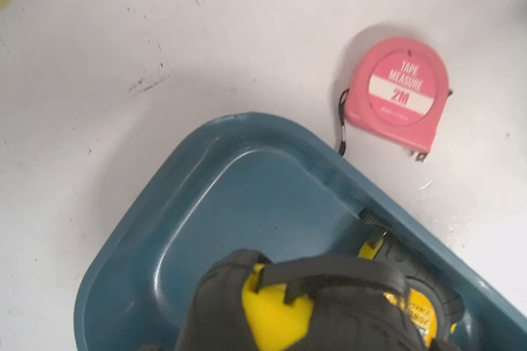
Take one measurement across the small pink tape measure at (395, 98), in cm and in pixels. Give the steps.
True span ≈ 6.4 cm
Opposite edges: (342, 94), (445, 102)
Apparent span = √((445 - 342)² + (102 - 94)²) = 103 px
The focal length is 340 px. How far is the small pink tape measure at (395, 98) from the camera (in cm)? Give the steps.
Distance from the camera = focal length × true span / apparent span = 340 × 6.4 / 103 = 21.1 cm
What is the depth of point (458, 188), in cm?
23.7
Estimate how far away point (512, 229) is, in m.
0.238
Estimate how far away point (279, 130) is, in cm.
18.0
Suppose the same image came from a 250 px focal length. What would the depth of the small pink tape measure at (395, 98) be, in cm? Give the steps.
Distance from the camera = focal length × true span / apparent span = 250 × 6.4 / 103 = 15.5 cm
